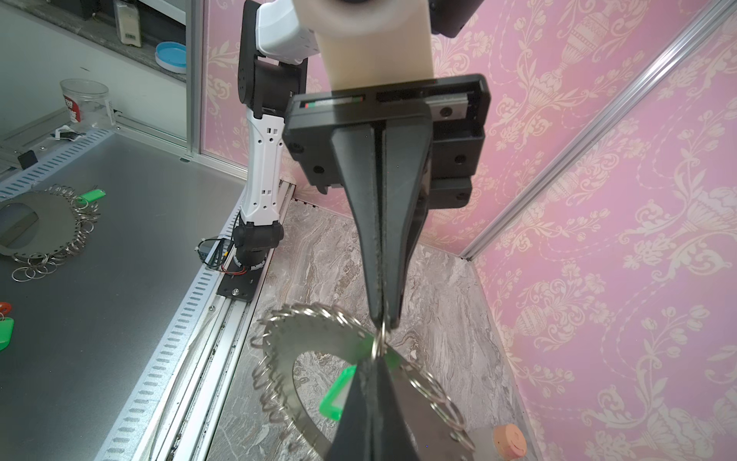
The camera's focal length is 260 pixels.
Judging by depth only, is the point at (372, 286) nearer to the viewer than the point at (475, 94)? Write 1 for yes and 0 for no. -> 1
Judging by depth only, is the point at (267, 300) nearer to the viewer than the point at (472, 80)? Write 1 for yes and 0 for no. -> 0
Judging by depth only, is the point at (519, 247) nearer to the viewer than the point at (105, 278)? Write 1 for yes and 0 for no. -> 0
Find the depth of the point at (87, 61). Measure in millimeters. -> Approximately 677 millimetres
